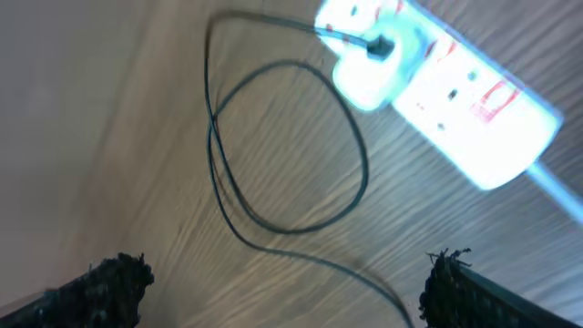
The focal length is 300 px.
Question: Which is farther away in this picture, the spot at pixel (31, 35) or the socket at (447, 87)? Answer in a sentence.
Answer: Between the spot at pixel (31, 35) and the socket at (447, 87), the one lying at greater depth is the spot at pixel (31, 35).

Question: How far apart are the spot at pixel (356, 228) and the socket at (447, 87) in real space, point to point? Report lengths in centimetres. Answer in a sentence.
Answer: The Euclidean distance from the spot at pixel (356, 228) to the socket at (447, 87) measures 15.9 cm.

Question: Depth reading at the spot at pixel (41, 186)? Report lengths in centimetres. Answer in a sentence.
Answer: In this image, the depth of the spot at pixel (41, 186) is roughly 57.6 cm.

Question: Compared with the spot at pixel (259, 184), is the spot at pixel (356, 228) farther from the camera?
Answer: No.

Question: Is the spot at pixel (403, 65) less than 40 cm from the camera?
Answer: Yes.

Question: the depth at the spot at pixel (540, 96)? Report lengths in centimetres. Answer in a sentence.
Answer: Looking through the camera, the spot at pixel (540, 96) is about 21.3 cm away.

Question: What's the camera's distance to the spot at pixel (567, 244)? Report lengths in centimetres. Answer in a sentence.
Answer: The spot at pixel (567, 244) is at a depth of 21.6 cm.

